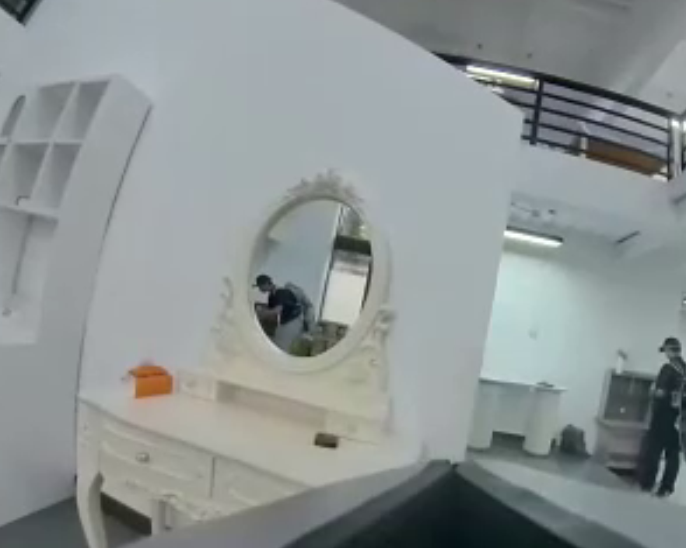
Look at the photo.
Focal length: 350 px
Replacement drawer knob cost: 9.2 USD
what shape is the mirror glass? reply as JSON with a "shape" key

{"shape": "oval"}

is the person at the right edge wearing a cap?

Yes, a dark cap.

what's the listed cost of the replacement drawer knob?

9.2 USD

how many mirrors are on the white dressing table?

There is one mirror on the dressing table.

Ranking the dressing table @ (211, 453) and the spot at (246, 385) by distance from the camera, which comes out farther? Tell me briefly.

The spot at (246, 385).

